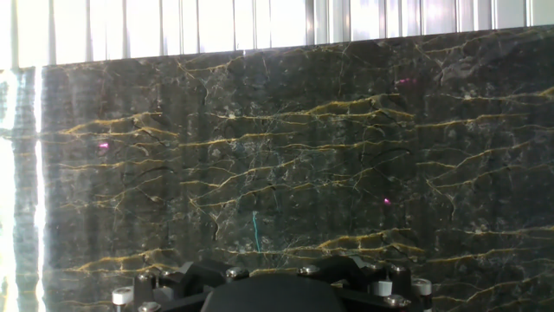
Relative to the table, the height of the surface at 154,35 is 0 centimeters.
